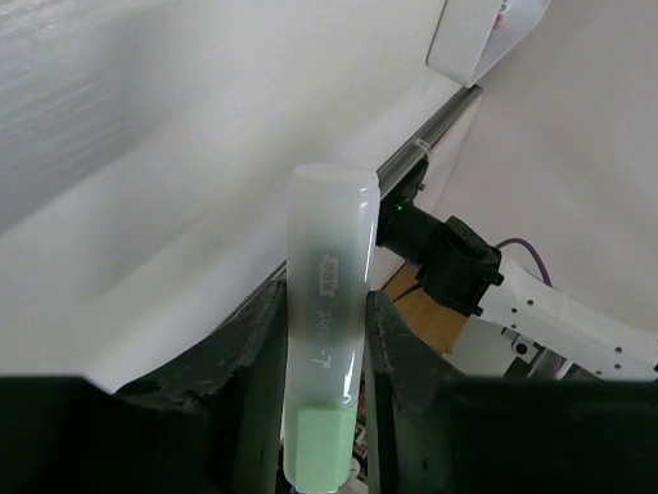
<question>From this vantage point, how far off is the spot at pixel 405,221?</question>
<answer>0.589 meters</answer>
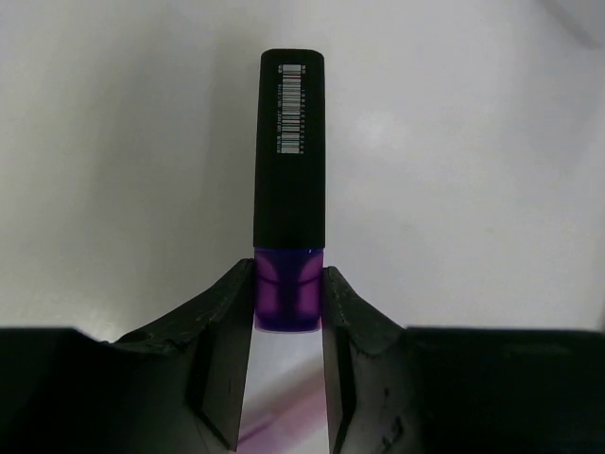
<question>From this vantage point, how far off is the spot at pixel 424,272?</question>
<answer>0.209 meters</answer>
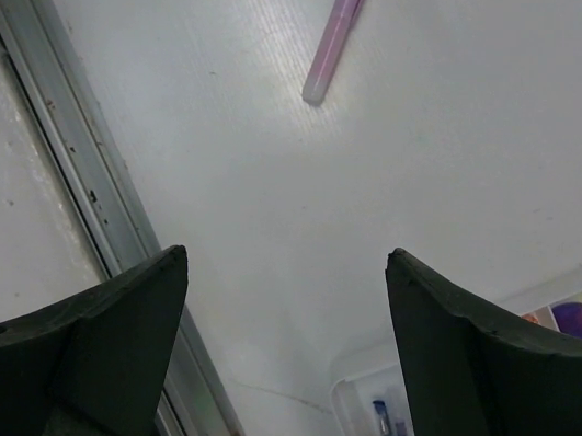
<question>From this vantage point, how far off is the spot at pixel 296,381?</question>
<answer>0.405 meters</answer>
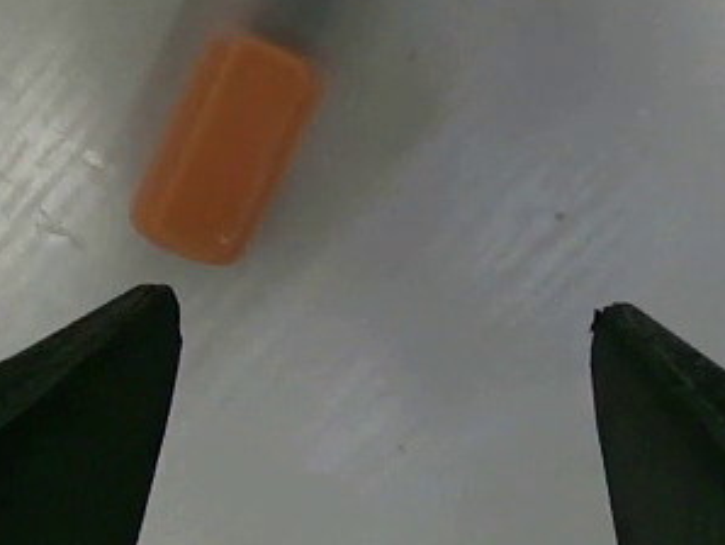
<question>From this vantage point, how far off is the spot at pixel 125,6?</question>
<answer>0.177 meters</answer>
